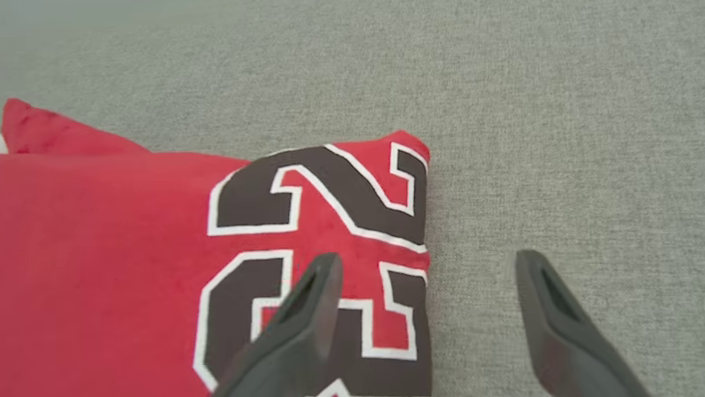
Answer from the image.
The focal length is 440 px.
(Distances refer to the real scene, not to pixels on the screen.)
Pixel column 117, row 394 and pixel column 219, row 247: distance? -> 5.3cm.
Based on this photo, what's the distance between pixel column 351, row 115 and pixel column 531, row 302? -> 14.8cm.
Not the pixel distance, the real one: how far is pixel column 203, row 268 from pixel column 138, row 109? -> 16.4cm.
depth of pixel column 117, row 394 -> 13.6cm.
